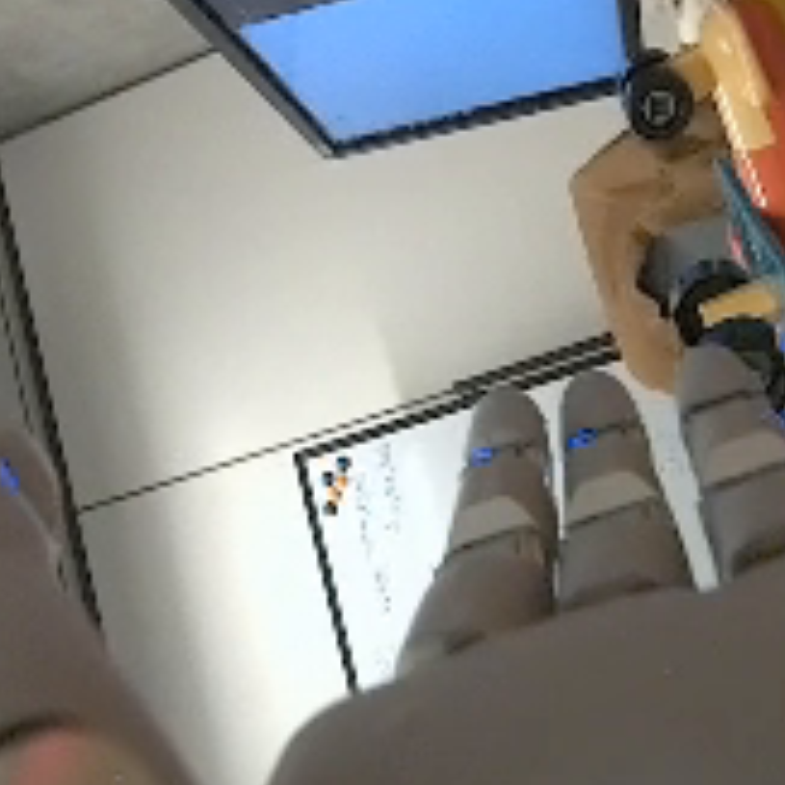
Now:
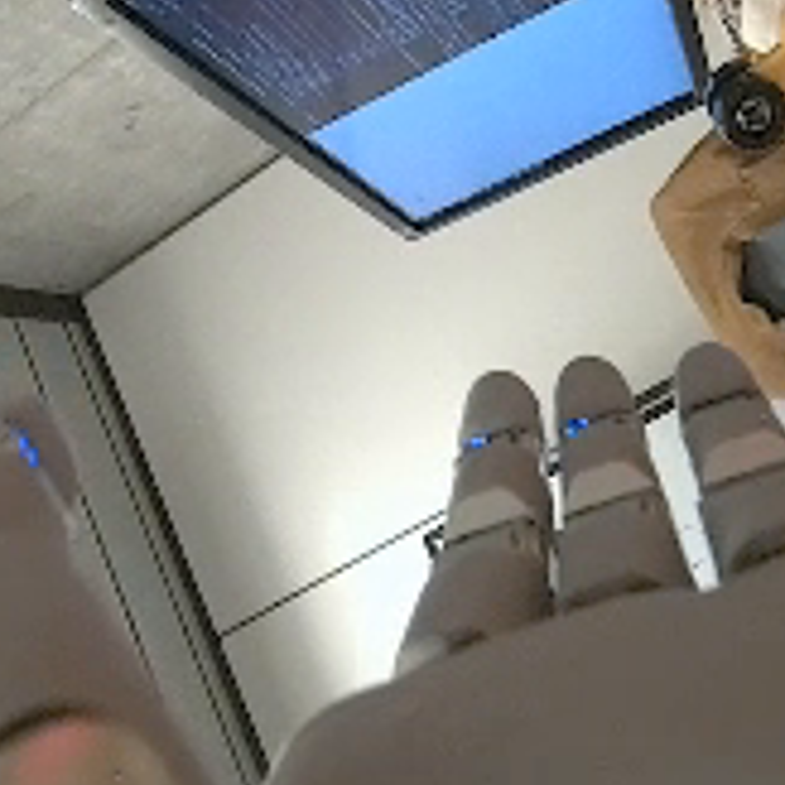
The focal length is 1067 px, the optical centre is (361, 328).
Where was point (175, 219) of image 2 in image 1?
[104, 87]
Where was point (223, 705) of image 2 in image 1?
[70, 578]
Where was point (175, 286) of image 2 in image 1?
[93, 157]
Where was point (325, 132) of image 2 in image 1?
[255, 30]
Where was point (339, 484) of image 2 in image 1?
[231, 391]
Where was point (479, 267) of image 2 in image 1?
[393, 203]
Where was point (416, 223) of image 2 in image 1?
[336, 145]
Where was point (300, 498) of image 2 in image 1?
[189, 397]
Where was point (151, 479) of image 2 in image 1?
[36, 343]
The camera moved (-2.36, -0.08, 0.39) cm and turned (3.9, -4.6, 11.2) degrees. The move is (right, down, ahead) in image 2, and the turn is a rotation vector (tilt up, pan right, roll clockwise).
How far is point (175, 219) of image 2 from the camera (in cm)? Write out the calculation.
In image 1: (104, 87)
Lens distortion: small, but non-square pixels can throw off triangulation
Depth by eye: about 254.2 cm
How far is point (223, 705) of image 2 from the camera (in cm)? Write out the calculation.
In image 1: (70, 578)
Lens distortion: small, but non-square pixels can throw off triangulation
Depth by eye: about 238.7 cm
